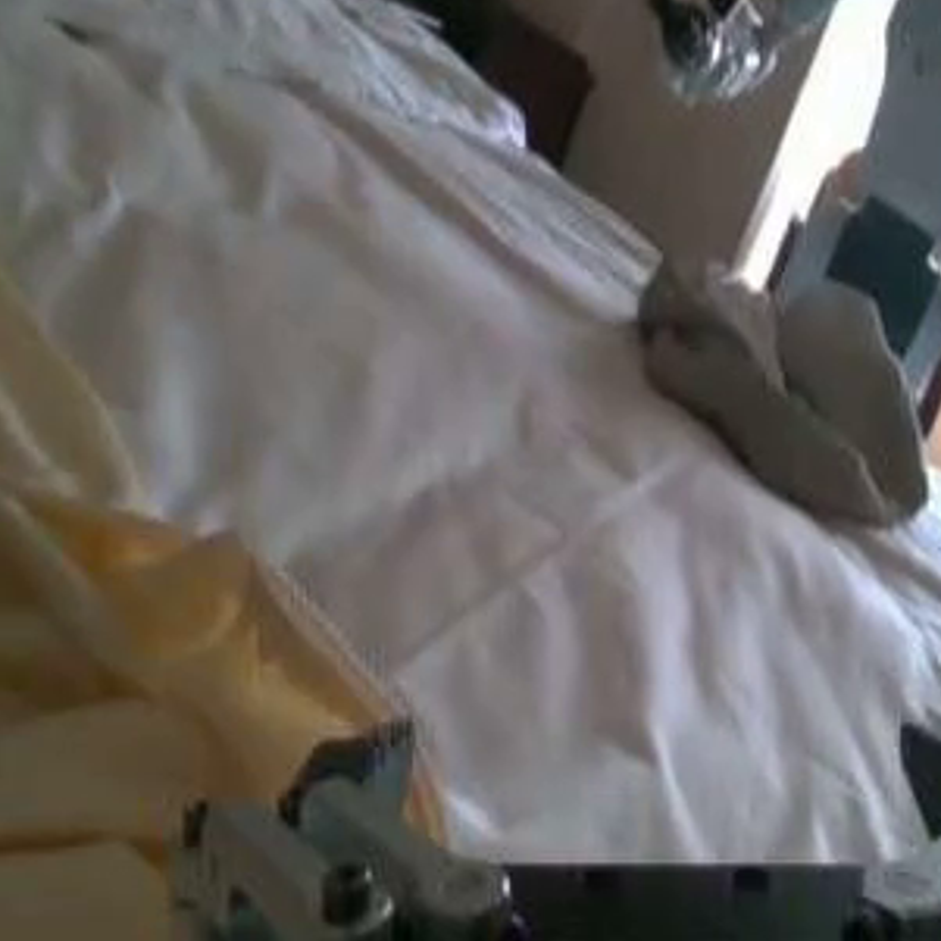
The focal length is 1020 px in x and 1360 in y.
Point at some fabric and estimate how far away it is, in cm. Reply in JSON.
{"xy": [717, 357], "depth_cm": 102.7}
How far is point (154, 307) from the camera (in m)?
0.600
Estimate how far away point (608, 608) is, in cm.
58.0
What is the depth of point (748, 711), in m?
0.573
